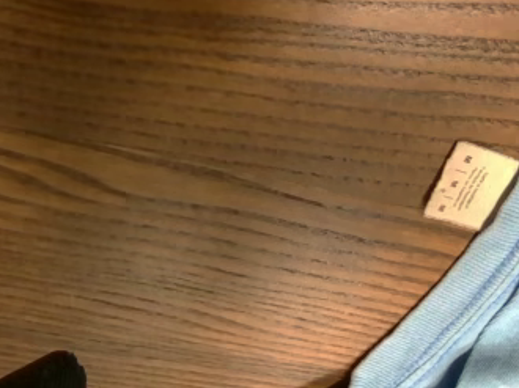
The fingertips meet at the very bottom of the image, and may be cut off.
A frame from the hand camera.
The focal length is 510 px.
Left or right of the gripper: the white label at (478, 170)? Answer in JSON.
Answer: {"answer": "right"}
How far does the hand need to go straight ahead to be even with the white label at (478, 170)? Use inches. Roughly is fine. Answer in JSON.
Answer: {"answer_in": 3}
